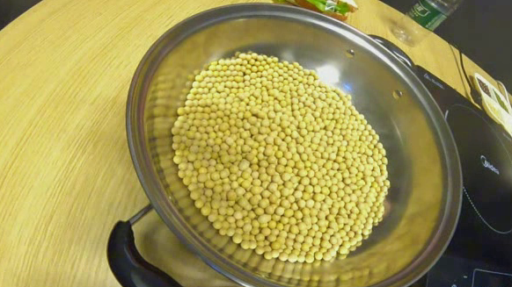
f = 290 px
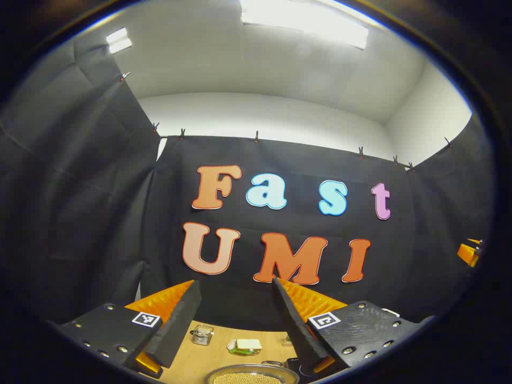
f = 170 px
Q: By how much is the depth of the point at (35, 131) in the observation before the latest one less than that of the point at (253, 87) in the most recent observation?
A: 175.9 cm
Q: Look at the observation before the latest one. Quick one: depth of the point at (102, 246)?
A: 15.2 cm
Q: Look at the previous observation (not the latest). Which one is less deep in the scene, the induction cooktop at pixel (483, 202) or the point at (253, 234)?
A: the point at (253, 234)
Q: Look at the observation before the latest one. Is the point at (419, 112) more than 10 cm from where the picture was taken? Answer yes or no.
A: yes
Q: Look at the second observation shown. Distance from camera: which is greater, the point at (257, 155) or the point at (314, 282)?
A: the point at (257, 155)
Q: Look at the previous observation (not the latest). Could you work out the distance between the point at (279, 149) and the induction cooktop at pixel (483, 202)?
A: 23.4 cm
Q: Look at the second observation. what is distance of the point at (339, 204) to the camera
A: 80.4 cm
